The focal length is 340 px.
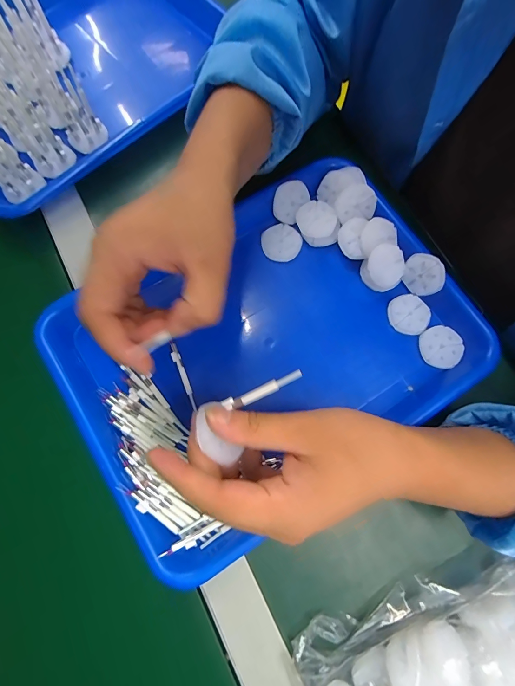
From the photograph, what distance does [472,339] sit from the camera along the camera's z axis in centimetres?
29.2

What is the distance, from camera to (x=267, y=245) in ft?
1.070

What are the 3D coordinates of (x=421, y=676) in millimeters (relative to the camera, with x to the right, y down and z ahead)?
(107, 217, 220)

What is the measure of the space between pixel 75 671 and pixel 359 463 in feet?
2.296

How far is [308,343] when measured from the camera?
12.97 inches

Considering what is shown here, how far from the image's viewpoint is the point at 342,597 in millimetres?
267

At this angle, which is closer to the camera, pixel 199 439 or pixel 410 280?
pixel 199 439

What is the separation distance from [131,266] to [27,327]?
61.3 centimetres

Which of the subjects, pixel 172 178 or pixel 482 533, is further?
pixel 482 533

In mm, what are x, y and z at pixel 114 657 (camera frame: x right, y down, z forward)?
(-249, 549, 589)

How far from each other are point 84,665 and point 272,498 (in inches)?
26.48

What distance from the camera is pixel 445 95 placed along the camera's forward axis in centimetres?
23.2

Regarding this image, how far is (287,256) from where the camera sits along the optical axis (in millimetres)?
324

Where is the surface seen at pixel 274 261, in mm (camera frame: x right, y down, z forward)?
(16, -80, 329)

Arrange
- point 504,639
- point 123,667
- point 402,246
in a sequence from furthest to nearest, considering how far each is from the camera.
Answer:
point 123,667
point 402,246
point 504,639

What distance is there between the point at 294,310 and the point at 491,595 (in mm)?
269

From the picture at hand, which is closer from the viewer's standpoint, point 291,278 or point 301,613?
point 301,613

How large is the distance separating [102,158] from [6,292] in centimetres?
41.3

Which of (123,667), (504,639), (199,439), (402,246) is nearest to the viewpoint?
(199,439)

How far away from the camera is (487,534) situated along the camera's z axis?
0.231m

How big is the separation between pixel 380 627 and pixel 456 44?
395 mm

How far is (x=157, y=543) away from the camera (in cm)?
25.2

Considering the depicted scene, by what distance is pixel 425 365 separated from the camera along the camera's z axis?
0.306 metres
